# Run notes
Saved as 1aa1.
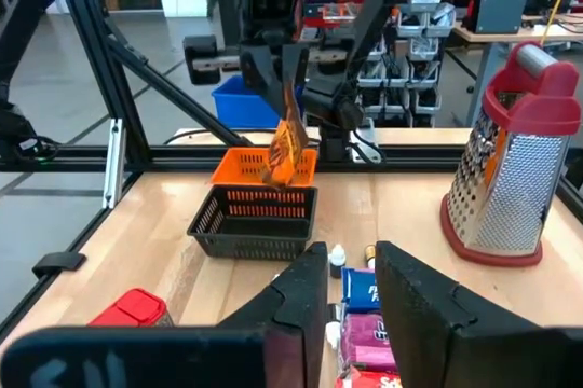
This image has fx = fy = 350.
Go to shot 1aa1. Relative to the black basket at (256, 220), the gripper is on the right.
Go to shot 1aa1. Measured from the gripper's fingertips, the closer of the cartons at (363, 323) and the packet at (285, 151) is the cartons.
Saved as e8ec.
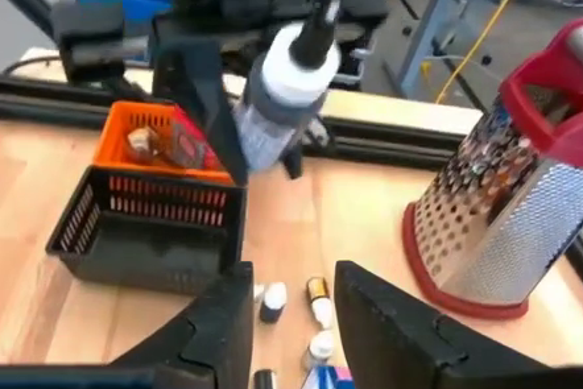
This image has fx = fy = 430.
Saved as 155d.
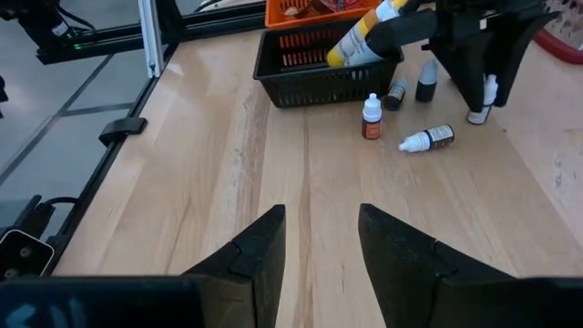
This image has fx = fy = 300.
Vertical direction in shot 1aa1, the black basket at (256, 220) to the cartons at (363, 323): down.
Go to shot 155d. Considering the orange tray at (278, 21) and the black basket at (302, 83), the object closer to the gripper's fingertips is the black basket.
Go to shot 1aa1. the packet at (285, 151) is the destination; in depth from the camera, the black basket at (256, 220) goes closer
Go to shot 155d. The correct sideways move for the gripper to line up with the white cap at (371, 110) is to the right.
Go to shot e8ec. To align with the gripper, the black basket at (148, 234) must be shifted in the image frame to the right.
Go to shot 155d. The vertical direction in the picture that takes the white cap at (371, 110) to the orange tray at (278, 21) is up.
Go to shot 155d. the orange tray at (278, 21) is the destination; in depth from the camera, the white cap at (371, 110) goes farther
